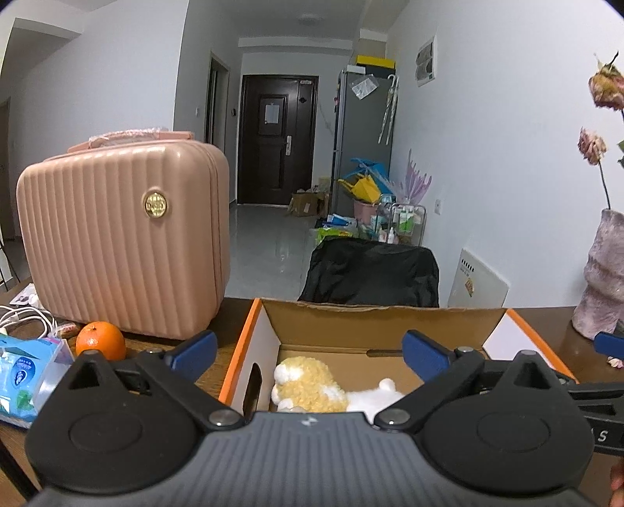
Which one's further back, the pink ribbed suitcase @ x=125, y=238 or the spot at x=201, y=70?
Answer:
The spot at x=201, y=70
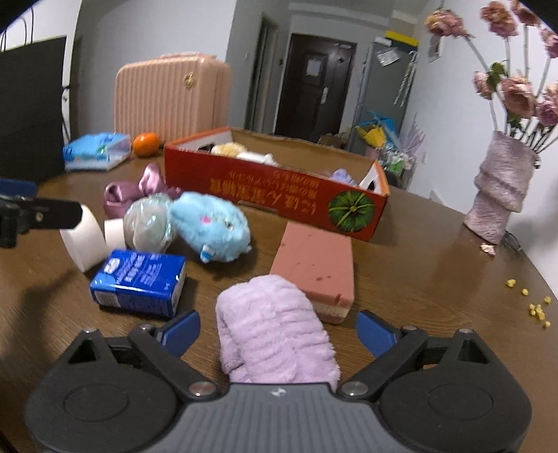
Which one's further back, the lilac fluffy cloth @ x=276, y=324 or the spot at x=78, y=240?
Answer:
The spot at x=78, y=240
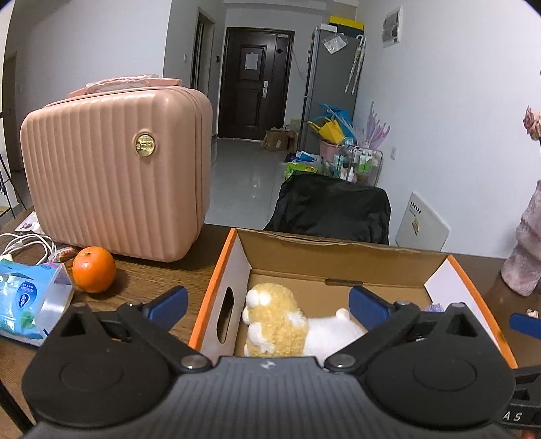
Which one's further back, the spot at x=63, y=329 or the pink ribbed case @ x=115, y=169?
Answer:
The pink ribbed case @ x=115, y=169
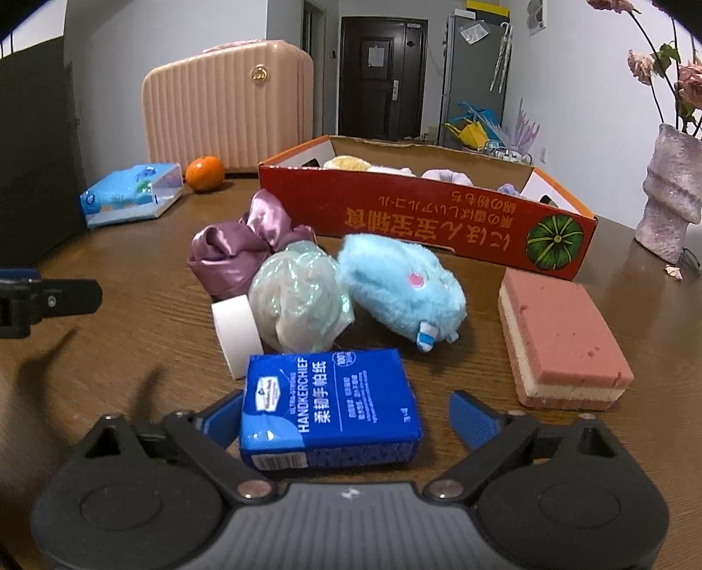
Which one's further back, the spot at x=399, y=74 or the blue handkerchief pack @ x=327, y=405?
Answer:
The spot at x=399, y=74
